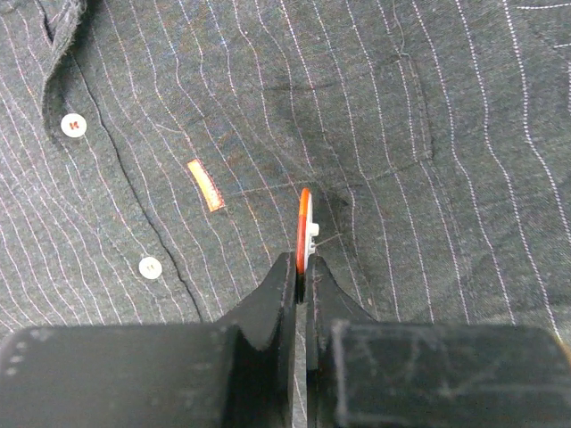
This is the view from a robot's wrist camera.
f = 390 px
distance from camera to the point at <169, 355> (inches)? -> The depth is 1.3 in.
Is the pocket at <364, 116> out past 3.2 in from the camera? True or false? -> True
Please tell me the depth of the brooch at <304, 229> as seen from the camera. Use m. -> Roughly 0.128 m from the viewpoint.
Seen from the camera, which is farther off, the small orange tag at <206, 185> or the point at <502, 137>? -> The small orange tag at <206, 185> is deeper.
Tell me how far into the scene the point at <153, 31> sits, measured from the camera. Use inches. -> About 6.7 in.
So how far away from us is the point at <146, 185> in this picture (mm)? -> Estimated at 193 mm.
